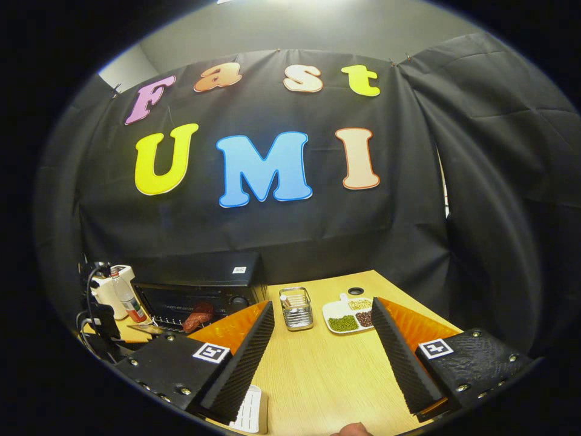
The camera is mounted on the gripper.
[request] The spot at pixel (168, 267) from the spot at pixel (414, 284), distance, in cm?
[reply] 95.2 centimeters
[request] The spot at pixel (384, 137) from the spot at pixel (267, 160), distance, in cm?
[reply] 50.4 centimeters
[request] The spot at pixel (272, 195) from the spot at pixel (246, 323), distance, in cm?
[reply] 60.6 centimeters
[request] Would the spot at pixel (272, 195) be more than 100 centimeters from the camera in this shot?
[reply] no
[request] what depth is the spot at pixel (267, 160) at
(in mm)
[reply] 677 millimeters
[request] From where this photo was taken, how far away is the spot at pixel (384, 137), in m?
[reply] 0.697 meters
